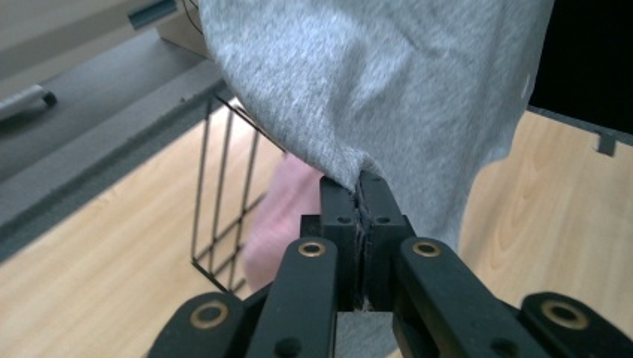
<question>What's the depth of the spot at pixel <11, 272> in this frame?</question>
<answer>approximately 38 cm</answer>
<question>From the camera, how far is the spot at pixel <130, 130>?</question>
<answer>approximately 140 cm</answer>
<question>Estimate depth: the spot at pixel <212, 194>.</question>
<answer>approximately 44 cm</answer>
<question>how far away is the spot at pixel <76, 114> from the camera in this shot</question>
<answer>approximately 147 cm</answer>
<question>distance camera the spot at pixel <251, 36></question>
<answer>approximately 10 cm</answer>
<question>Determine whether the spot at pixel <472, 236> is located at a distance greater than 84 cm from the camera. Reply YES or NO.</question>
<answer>NO</answer>
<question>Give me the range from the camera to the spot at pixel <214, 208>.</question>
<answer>approximately 42 cm</answer>
